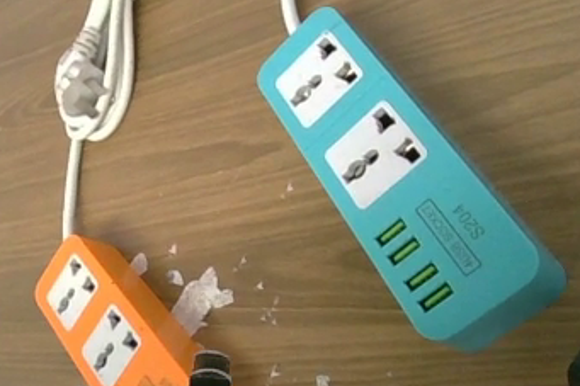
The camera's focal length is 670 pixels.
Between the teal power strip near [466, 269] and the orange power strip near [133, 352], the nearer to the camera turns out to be the teal power strip.
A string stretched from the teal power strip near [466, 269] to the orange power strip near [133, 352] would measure 167 mm.
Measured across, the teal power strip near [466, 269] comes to 49 mm.
